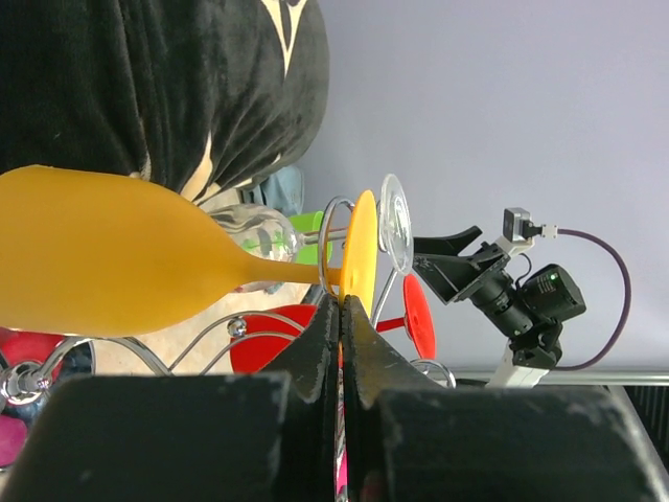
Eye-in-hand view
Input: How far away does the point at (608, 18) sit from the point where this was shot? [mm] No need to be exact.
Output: 703
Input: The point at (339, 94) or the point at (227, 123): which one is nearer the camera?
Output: point at (227, 123)
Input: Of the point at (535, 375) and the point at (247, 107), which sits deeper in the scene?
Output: point at (535, 375)
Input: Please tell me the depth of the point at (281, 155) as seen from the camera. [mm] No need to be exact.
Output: 561
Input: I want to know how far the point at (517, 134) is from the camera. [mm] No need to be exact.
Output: 814
